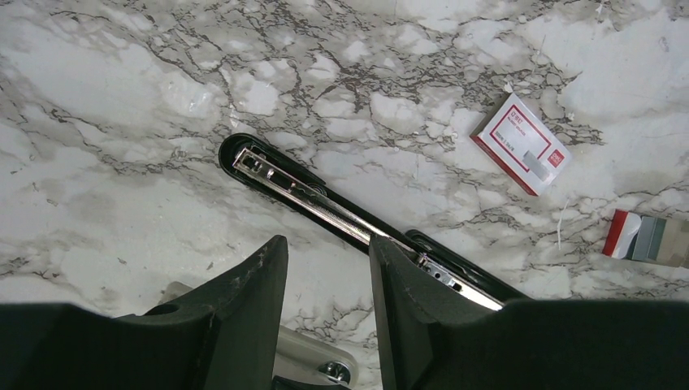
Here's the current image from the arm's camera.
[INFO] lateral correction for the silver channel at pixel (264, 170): left
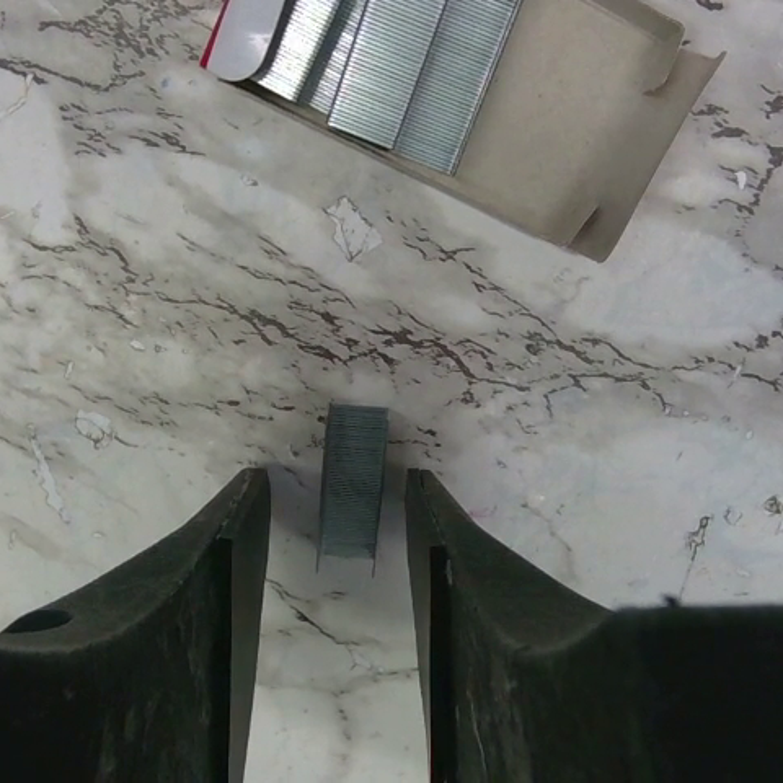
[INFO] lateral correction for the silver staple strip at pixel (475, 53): right
